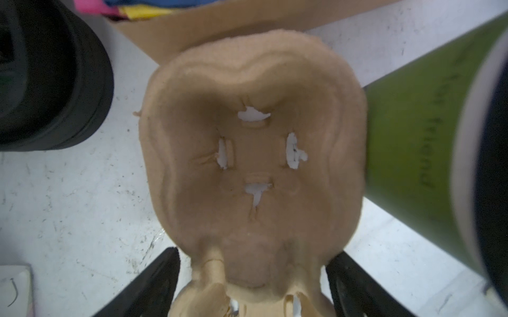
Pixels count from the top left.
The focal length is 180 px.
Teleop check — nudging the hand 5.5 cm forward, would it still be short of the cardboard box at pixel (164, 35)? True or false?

false

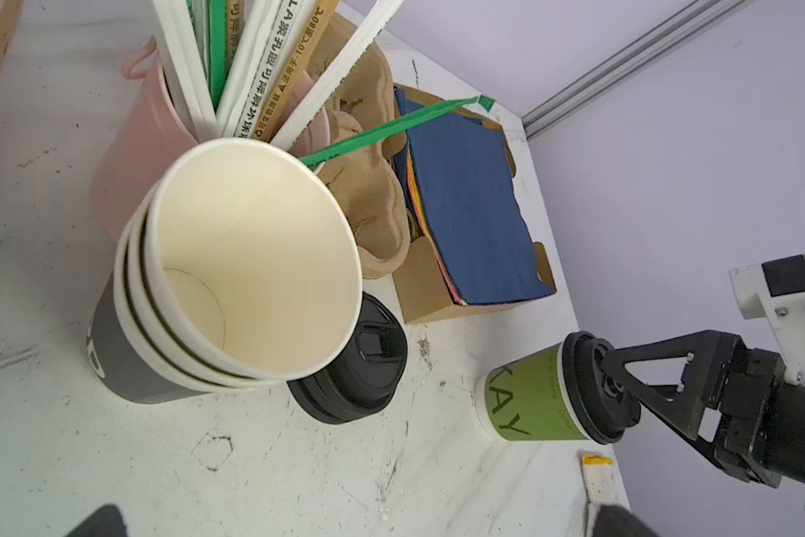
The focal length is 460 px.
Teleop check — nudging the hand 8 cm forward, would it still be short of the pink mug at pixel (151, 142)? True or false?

true

